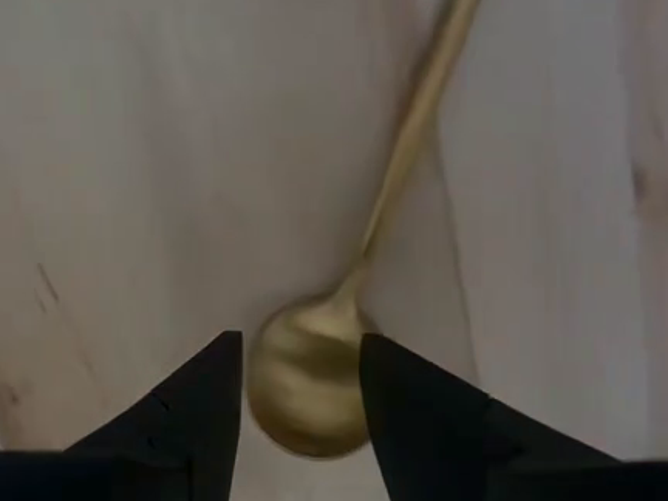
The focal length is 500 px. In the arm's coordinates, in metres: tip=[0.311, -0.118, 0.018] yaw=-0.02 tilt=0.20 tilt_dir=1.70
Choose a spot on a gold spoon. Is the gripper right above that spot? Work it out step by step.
Gold spoon: pixel (310, 384)
Spot straight below the gripper: (305, 336)
Offset right in the image ≈ 0.001 m
Offset up in the image ≈ -0.012 m
Image right, in the arm's axes = (cos(yaw), sin(yaw)) = (cos(-0.02), sin(-0.02)) = (1.000, -0.020)
Image up, in the arm's axes = (-sin(yaw), cos(yaw)) = (0.020, 1.000)
Move = offset right * image right + offset up * image up = 0.001 * (1.000, -0.020) + (-0.012) * (0.020, 1.000) = (0.001, -0.012) m
New position = tip + move = (0.311, -0.118) + (0.001, -0.012) = (0.312, -0.130) m
Length of the move = sqrt(0.001^2 + (-0.012)^2) = 0.012 m
Lined up (within 0.02 m)? 0.012 < 0.02, so yes
